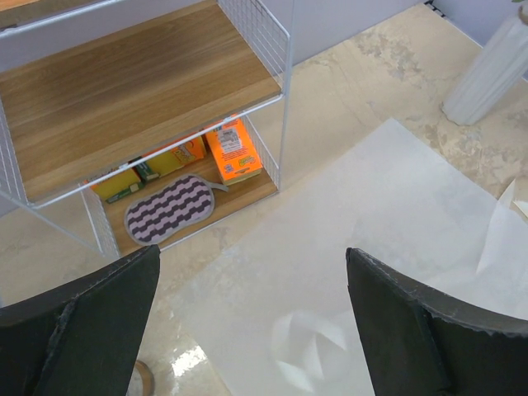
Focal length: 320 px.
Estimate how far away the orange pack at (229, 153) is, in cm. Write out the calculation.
Real size ≈ 7.1 cm
Endpoints: (215, 160), (252, 144)
Apparent size = √((252 − 215)² + (160 − 144)²) = 40 px
Depth = focal length × real size / apparent size = 320 × 7.1 / 40 = 56.8 cm
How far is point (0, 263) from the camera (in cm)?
53.7
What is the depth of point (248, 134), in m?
0.576
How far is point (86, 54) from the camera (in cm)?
39.3
